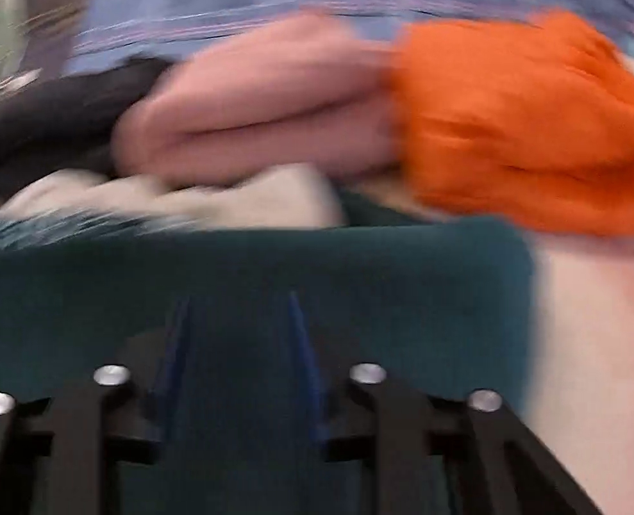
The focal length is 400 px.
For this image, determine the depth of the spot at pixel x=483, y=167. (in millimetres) approx. 247 millimetres
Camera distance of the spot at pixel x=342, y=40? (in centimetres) approx. 27.3 centimetres
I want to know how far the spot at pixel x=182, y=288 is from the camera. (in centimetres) approx. 16.4 centimetres
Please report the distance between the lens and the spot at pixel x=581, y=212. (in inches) approx. 9.3 inches
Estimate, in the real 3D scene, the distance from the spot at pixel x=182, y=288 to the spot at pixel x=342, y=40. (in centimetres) approx. 22.7 centimetres
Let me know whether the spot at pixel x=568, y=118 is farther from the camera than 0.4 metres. no
